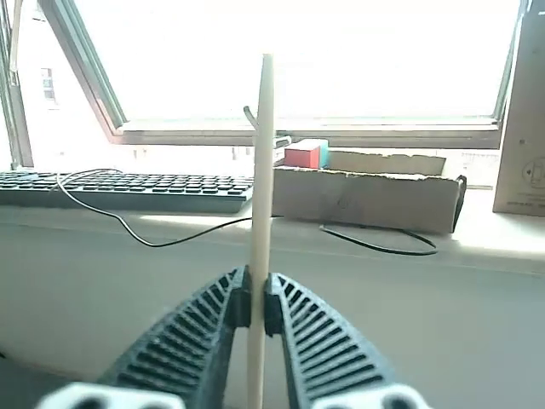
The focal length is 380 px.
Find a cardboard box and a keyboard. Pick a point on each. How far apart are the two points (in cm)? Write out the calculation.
Cardboard box: at (521, 176), depth ≈ 36.8 cm
Keyboard: at (192, 193), depth ≈ 41.0 cm
Difference in the image plane ≈ 32.5 cm
Depth difference = 41.0 - 36.8 = 4.2 cm
Straight-line distance = √(difference in the image plane² + depth difference²) = √(32.5² + 4.2²) = 32.8 cm
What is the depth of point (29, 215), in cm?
47.8
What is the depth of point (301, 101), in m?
0.725
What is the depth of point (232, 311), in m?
0.112
